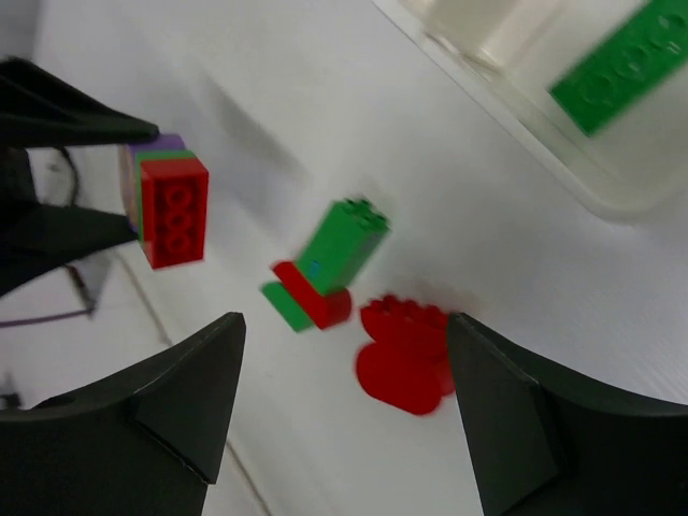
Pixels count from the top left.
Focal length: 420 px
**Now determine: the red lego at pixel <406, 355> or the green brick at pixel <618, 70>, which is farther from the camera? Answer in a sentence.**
Of the two, the red lego at pixel <406, 355> and the green brick at pixel <618, 70>, the farther is the red lego.

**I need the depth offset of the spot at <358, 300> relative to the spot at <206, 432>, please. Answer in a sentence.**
From the camera, the spot at <358, 300> is more distant than the spot at <206, 432> by 197 millimetres.

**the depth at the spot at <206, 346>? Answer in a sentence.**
The distance between the camera and the spot at <206, 346> comes out to 110 millimetres.

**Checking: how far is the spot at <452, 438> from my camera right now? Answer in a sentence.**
The distance between the camera and the spot at <452, 438> comes out to 275 millimetres.

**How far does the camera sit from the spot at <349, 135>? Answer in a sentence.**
The image puts the spot at <349, 135> at a depth of 294 millimetres.

